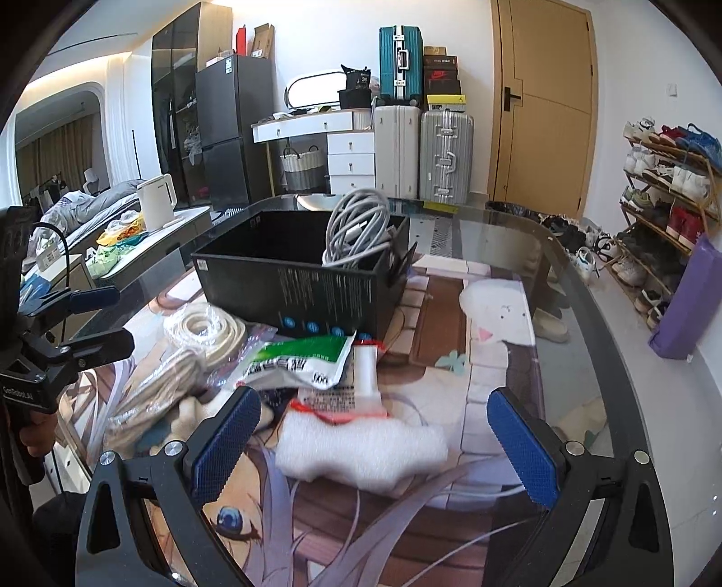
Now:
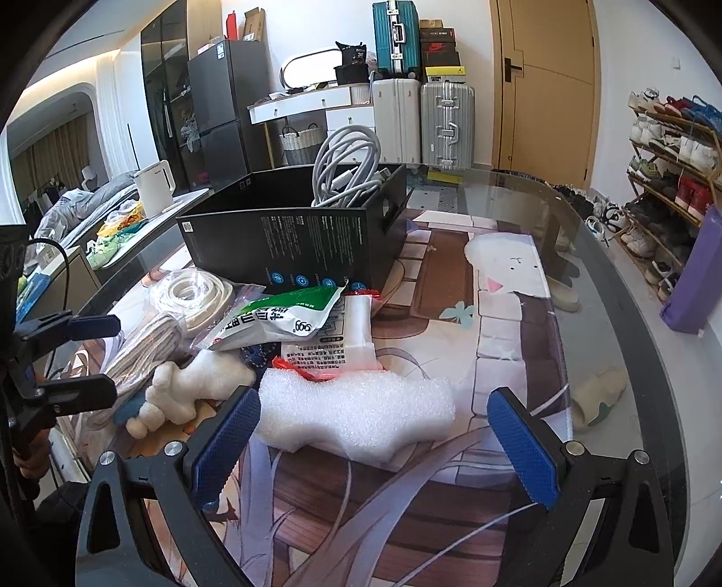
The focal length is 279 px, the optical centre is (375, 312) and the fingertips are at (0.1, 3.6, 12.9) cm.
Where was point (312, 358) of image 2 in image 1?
[326, 403]
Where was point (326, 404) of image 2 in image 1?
[341, 443]
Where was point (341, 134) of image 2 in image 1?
[356, 197]
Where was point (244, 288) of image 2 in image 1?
[256, 328]
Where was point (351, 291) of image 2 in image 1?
[358, 341]
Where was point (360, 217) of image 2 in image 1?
[371, 280]
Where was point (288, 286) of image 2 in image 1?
[299, 331]
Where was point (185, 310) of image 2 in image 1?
[201, 346]
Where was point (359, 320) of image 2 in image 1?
[367, 371]
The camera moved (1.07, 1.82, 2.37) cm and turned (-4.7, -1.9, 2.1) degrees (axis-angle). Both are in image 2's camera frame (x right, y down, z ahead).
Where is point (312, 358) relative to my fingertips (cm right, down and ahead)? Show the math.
In image 1: (326, 403)
Lens distortion: small
With the camera's turn undone = (326, 403) rotated by (4.7, 1.9, -2.1) degrees = (339, 379)
Disparity in x = 339 − 312 = 27 px
Pixels from centre = 339 − 375 = -36 px
Depth = (focal length × move right − pixels from centre × move ahead) ÷ disparity = (279 × 1.07 − (-36) × 2.37) ÷ 27 = (298.53 − (-85.32)) ÷ 27 = 383.85 ÷ 27 = 14.2 cm
Right of the camera = (x − centre x) × depth ÷ focal length = (312 − 375) × 14.2 ÷ 279 = -3.2 cm
Down from the camera = (y − centre y) × depth ÷ focal length = (358 − 312) × 14.2 ÷ 279 = 2.3 cm
Offset = (right, down, depth) − fingertips = (-3.2, 2.3, 14.2) − (0.1, 3.6, 12.9) = (-3.3, -1.3, 1.3) cm
Would the fingertips close on that exact spot? no
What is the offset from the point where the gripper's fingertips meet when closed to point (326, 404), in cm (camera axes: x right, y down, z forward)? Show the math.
In image 1: (341, 443)
Lens distortion: small
With the camera's turn undone = (341, 443) rotated by (4.7, 1.9, -2.1) degrees = (356, 417)
Disparity in x = 356 − 326 = 30 px
Pixels from centre = 356 − 375 = -19 px
Depth = (focal length × move right − pixels from centre × move ahead) ÷ disparity = (279 × 1.07 − (-19) × 2.37) ÷ 30 = (298.53 − (-45.03)) ÷ 30 = 343.56 ÷ 30 = 11.5 cm
Right of the camera ≈ -2.1 cm
Down from the camera ≈ 4.0 cm
Offset = (right, down, depth) − fingertips = (-2.1, 4.0, 11.5) − (0.1, 3.6, 12.9) = (-2.2, 0.4, -1.4) cm
Would the fingertips close on that exact spot? maybe
